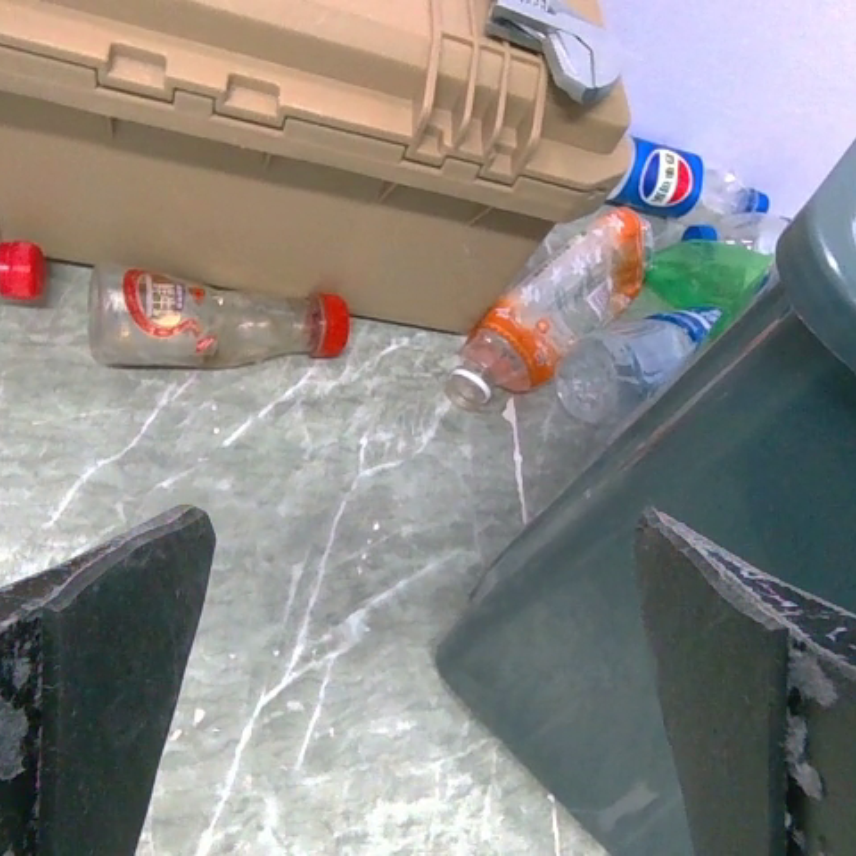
> Could you work out the 3D offset from the gripper's fingertips to the red-labelled bottle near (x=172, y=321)? Three numbers please, in centimetres, along the camera axes: x right, y down, z forward.
(-14.7, -7.9, 27.3)
